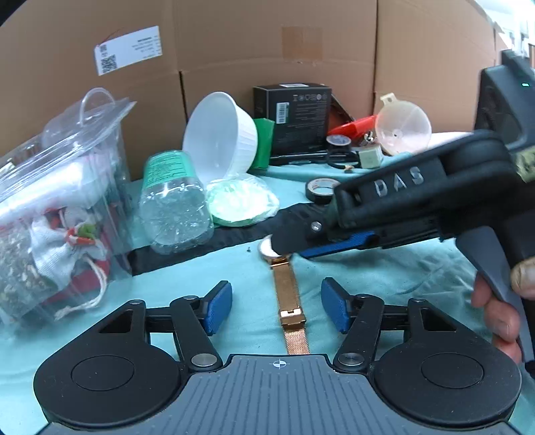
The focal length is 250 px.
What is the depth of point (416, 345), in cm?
6.1
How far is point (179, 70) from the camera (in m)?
0.236
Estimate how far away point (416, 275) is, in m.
0.165
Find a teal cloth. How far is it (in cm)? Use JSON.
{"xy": [430, 269], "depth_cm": 16.8}
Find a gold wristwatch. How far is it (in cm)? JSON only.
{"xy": [290, 310], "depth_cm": 14.4}
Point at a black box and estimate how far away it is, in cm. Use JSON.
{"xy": [298, 107], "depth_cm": 29.4}
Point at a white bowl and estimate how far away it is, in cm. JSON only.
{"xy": [220, 136], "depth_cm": 24.9}
